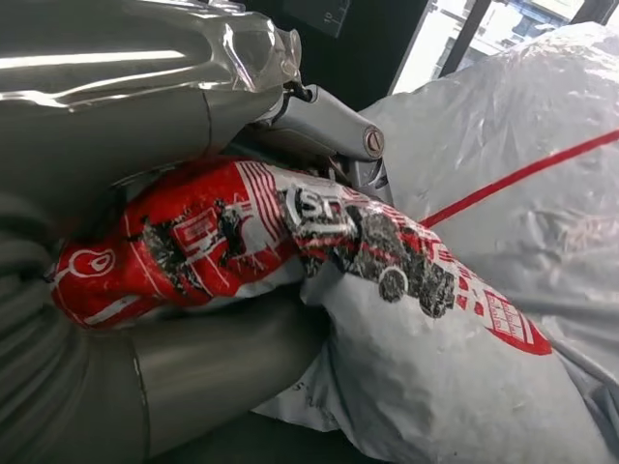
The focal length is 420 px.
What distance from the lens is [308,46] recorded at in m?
0.339

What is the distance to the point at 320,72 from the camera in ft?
1.127

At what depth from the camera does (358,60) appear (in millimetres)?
328

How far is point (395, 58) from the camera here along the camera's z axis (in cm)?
31.7

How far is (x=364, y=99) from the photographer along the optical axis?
13.41 inches

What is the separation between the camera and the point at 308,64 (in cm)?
34.5

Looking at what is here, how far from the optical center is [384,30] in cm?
31.1
